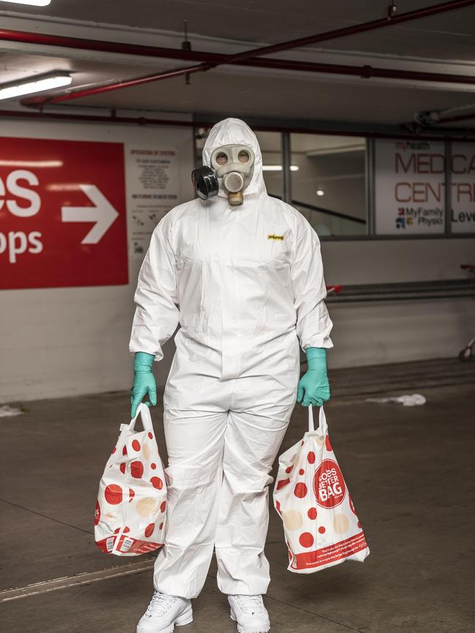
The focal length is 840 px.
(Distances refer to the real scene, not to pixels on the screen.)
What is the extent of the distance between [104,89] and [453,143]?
4.31 meters

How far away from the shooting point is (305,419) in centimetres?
564

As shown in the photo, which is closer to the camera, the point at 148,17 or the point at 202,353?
the point at 202,353

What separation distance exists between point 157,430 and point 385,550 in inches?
97.3

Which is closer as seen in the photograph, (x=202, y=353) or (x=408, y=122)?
(x=202, y=353)

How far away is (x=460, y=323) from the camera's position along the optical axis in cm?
849

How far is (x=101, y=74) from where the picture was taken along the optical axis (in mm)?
5316

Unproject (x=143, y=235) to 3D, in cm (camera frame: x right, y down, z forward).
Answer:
(-76, -66, 686)

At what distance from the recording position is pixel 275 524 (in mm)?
3523

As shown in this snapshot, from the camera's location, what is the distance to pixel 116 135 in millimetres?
6688

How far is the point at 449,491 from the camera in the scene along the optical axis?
393 centimetres

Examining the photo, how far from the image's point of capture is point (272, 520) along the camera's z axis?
361cm

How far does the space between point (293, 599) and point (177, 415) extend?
2.50 ft

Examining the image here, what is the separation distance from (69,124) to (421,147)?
3590 mm

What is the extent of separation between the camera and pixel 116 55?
14.7 ft

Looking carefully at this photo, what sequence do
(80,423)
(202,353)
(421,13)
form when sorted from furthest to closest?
1. (80,423)
2. (421,13)
3. (202,353)

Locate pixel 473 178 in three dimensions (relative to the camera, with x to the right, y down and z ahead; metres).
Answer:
(2.42, -1.42, 8.66)

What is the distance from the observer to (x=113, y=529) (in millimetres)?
2465

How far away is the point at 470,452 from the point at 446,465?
354mm

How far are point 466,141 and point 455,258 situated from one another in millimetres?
1158

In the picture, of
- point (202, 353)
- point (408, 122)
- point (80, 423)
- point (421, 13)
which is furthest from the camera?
point (408, 122)

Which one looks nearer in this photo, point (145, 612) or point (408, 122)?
point (145, 612)

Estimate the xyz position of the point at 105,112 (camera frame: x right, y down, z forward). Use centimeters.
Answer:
(-103, -160, 662)
